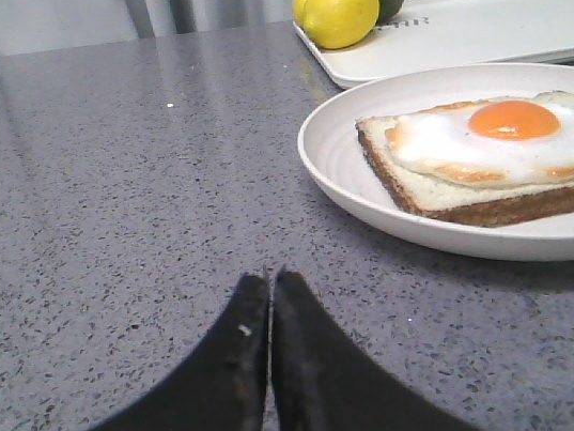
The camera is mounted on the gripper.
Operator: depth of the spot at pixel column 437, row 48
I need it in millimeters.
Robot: 491 mm
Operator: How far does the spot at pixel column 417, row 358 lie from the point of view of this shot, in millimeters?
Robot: 181 mm
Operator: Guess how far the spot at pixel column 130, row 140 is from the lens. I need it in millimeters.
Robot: 375 mm
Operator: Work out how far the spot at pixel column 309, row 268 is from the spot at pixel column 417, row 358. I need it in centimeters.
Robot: 6.2 cm
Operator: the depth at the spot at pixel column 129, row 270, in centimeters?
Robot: 24.0 cm
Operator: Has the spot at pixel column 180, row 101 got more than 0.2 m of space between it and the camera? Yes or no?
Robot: yes
